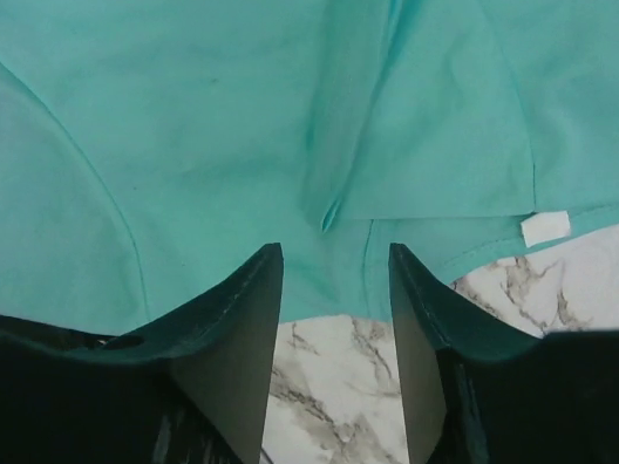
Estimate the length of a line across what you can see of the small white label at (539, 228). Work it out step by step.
Physical span ≈ 2.5 cm
Edges: (523, 233), (568, 220)
Span in the image = √((568 - 523)² + (233 - 220)²) = 47 px
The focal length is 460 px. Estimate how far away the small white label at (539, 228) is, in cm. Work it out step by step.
Distance from the camera = focal length · physical span / span in the image = 460 · 2.5 / 47 = 24.5 cm
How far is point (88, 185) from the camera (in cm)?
24.3
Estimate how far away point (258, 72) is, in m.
0.224
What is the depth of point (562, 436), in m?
0.033
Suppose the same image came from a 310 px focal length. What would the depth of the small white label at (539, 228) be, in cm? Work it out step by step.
Distance from the camera = focal length · physical span / span in the image = 310 · 2.5 / 47 = 16.5 cm
